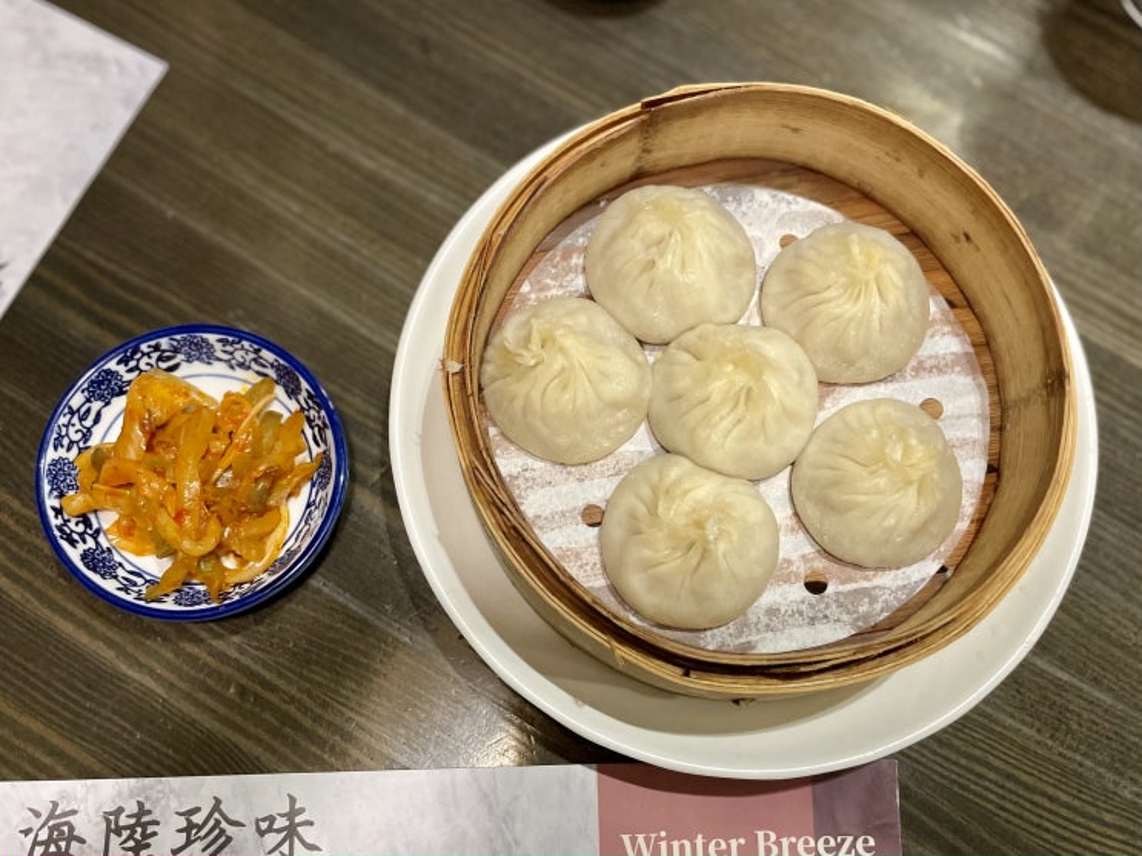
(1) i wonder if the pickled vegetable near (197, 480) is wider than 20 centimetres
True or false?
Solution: False.
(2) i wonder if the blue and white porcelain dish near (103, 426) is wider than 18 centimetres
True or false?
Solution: False.
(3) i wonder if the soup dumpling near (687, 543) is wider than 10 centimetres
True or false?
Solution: False.
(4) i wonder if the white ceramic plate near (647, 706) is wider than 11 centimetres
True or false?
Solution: True.
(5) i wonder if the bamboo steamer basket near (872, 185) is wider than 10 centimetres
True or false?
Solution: True.
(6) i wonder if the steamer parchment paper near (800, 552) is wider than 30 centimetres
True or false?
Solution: False.
